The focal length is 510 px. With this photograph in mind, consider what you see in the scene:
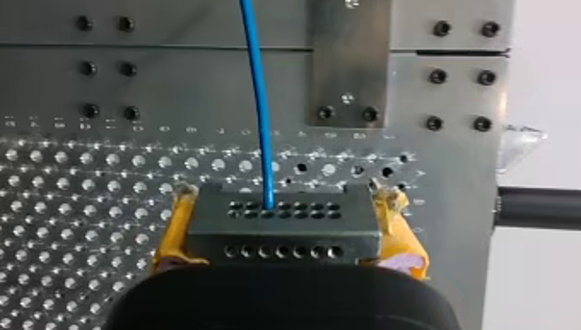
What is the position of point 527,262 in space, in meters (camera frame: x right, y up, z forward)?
(0.197, -0.081, 0.428)

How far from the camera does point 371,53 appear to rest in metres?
0.355

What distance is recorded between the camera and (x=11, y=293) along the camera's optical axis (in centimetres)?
41.0

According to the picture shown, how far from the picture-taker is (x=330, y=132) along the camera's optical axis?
36.4 cm

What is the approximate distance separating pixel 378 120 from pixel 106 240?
0.225m

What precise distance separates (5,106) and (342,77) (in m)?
0.252

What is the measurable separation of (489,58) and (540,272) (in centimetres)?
19.3

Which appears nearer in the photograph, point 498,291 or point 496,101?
point 496,101

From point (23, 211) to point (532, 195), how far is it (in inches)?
15.35

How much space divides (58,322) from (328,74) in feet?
0.954

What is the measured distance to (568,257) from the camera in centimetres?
42.4

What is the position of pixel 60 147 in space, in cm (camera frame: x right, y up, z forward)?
(-17.3, 1.3, 38.8)

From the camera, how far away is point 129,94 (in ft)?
1.228

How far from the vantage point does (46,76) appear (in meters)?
0.381

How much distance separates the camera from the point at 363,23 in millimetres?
355

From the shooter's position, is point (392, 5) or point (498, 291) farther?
point (498, 291)

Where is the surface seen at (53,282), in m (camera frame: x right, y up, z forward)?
(-0.189, -0.094, 0.407)

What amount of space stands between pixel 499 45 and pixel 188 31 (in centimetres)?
21.1

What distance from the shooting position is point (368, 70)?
35.5 cm

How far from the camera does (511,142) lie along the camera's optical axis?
1.227 feet
